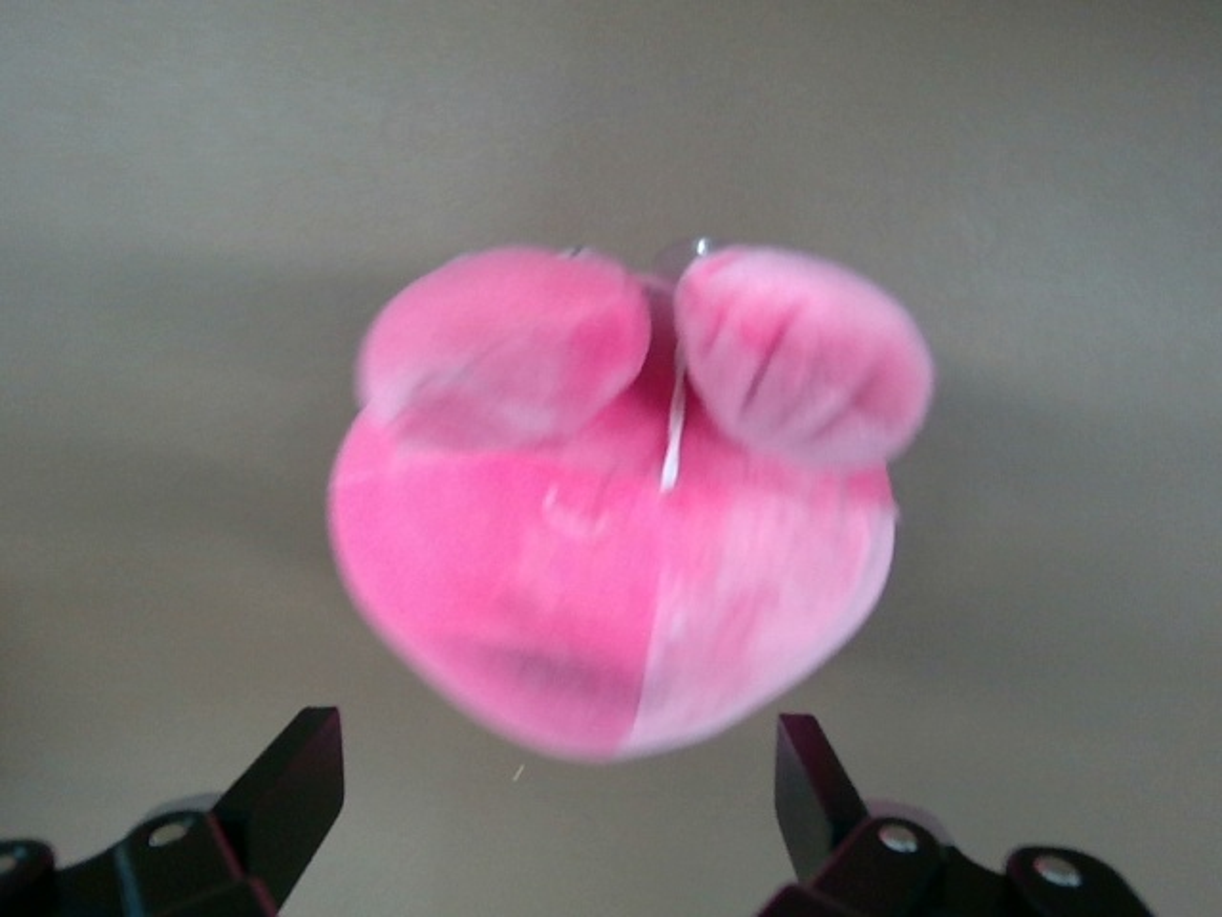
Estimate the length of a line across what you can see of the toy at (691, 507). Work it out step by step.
Real size ≈ 16.8 cm
Edges: (351, 428), (890, 554)
Size in the image = sqrt((890 - 351)^2 + (554 - 428)^2) = 554 px
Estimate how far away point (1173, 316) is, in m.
0.304
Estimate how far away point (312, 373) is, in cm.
30.6
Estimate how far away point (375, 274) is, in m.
0.296
